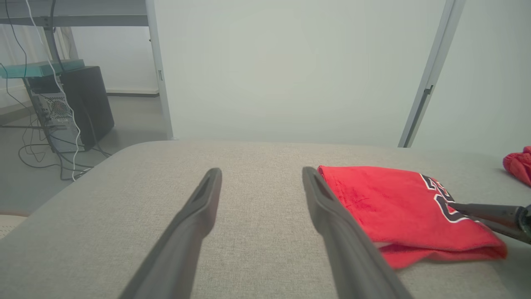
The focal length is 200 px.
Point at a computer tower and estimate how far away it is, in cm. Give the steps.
Position in the image: (81, 80)
Endpoints: (63, 72), (83, 150)
Size in pixels = sqrt((83 - 63)**2 + (150 - 72)**2) = 81 px
Real size ~ 45.1 cm
Depth = focal length * real size / size in pixels = 200 * 45.1 / 81 = 111.4 cm
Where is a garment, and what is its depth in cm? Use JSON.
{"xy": [395, 199], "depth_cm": 25.9}
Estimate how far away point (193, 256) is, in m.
0.066
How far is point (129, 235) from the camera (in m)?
0.244
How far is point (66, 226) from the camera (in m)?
0.256
